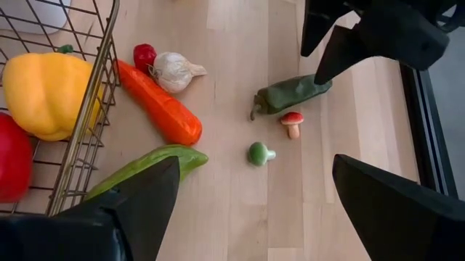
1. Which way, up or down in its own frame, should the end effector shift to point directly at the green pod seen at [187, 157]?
down
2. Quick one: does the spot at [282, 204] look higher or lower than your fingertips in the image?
lower
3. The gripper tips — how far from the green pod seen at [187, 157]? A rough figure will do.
approx. 0.15 m
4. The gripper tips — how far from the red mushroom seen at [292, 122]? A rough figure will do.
approx. 0.21 m
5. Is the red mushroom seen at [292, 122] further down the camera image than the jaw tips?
no
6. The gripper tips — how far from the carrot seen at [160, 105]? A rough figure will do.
approx. 0.18 m
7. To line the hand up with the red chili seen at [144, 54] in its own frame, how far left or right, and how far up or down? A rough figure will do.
0.11 m left / 0.04 m up
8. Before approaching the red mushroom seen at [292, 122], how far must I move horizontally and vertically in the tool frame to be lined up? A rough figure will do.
0.07 m right / 0.04 m down
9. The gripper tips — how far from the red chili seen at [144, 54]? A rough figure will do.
approx. 0.23 m
